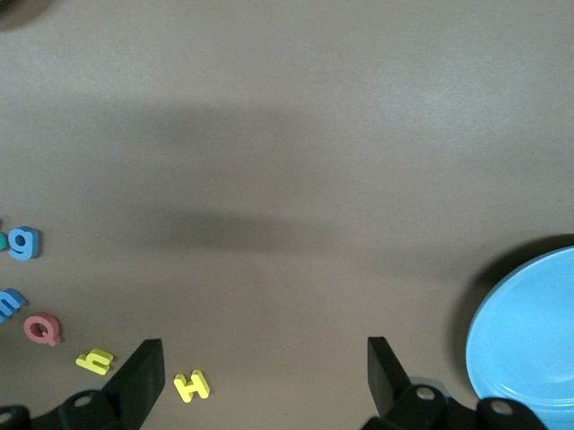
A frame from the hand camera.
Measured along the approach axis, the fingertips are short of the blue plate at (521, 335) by 15 centimeters.
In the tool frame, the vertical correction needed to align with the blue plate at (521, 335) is 7 centimeters down.
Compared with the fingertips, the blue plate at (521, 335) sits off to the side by 23 centimeters to the right.
